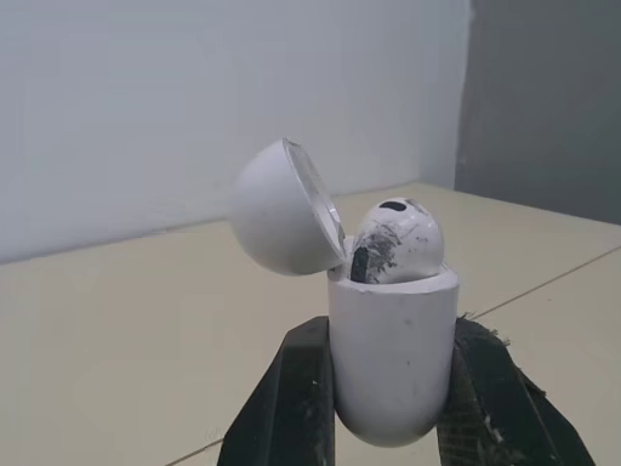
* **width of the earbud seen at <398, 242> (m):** 0.014
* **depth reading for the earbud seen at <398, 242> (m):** 0.071
